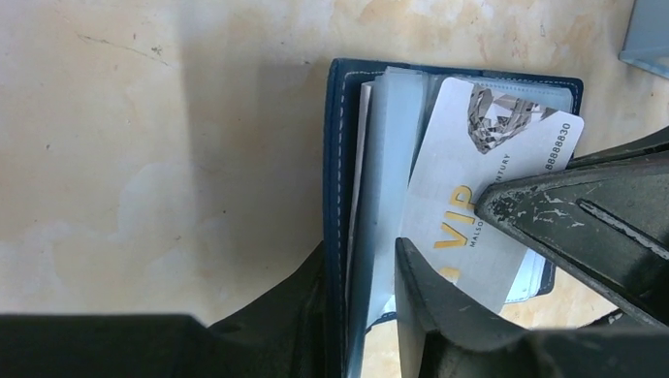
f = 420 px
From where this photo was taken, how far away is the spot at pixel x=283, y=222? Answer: The spot at pixel x=283, y=222 sits about 14.3 centimeters away.
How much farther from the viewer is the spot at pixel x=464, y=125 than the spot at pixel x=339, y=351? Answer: Roughly 3.3 centimeters farther from the camera.
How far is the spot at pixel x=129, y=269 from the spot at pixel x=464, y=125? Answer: About 11.8 centimeters.
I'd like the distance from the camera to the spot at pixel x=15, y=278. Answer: I'd say 11.2 centimeters.
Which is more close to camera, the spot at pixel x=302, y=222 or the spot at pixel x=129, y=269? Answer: The spot at pixel x=129, y=269.
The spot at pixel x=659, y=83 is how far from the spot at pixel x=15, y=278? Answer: About 32.1 centimeters.
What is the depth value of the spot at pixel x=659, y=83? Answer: I'd say 24.1 centimeters.
